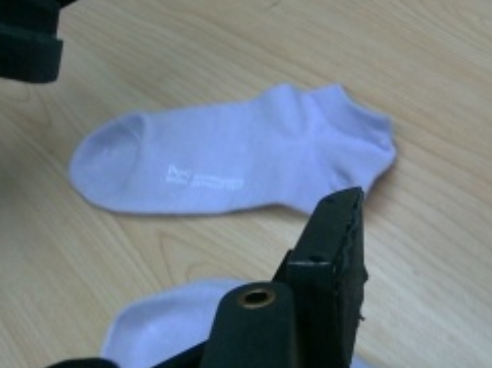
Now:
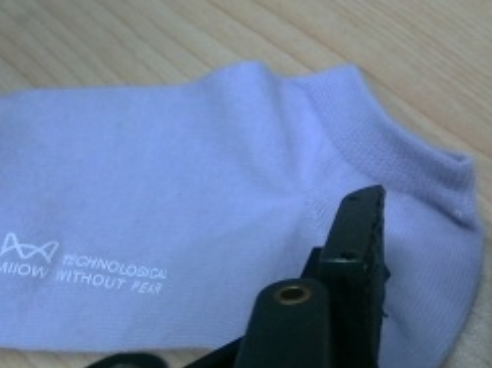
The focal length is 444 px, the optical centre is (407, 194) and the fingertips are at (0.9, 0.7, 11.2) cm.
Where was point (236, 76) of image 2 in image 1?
[277, 91]
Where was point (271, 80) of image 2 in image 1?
[295, 92]
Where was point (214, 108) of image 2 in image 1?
[265, 107]
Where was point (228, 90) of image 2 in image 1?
[273, 97]
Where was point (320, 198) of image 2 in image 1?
[318, 141]
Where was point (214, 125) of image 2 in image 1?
[265, 114]
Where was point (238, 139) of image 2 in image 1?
[277, 117]
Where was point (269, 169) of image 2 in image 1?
[292, 128]
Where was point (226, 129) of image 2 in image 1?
[272, 115]
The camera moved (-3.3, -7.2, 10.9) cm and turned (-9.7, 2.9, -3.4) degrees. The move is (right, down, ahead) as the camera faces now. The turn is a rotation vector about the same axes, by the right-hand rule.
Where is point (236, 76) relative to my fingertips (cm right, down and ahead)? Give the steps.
Match in image 1: (277, 91)
Lens distortion: small
With the camera's turn undone = (277, 91) rotated by (9.7, -2.9, 3.4) degrees = (253, -4)
Disparity in y = -4 - 76 = -80 px
Pixels from centre = -4 - 194 = -198 px
Depth = (focal length * move down - pixels from centre * move ahead) / disparity = (444 * (-7.2) - (-198) * 10.9) / (-80) = (-3196.8 - (-2158.2)) / (-80) = -1038.6 / (-80) = 13.0 cm
Right of the camera = (x - centre x) * depth / focal length = (236 - 407) * 13.0 / 444 = -5.0 cm
Down from the camera = (y - centre y) * depth / focal length = (76 - 194) * 13.0 / 444 = -3.5 cm
From the fingertips = (right, down, depth) - fingertips = (-5.0, -3.5, 13.0) - (0.9, 0.7, 11.2) = (-5.9, -4.2, 1.8) cm
Between the fingers? no
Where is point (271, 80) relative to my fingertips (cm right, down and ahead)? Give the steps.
Match in image 1: (295, 92)
Lens distortion: small
With the camera's turn undone = (295, 92) rotated by (9.7, -2.9, 3.4) degrees = (273, -1)
Disparity in y = -1 - 80 = -81 px
Pixels from centre = -1 - 194 = -195 px
Depth = (focal length * move down - pixels from centre * move ahead) / disparity = (444 * (-7.2) - (-195) * 10.9) / (-81) = (-3196.8 - (-2125.5)) / (-81) = -1071.3 / (-81) = 13.2 cm
Right of the camera = (x - centre x) * depth / focal length = (271 - 407) * 13.2 / 444 = -4.0 cm
Down from the camera = (y - centre y) * depth / focal length = (80 - 194) * 13.2 / 444 = -3.4 cm
From the fingertips = (right, down, depth) - fingertips = (-4.0, -3.4, 13.2) - (0.9, 0.7, 11.2) = (-4.9, -4.1, 2.0) cm
Between the fingers? no
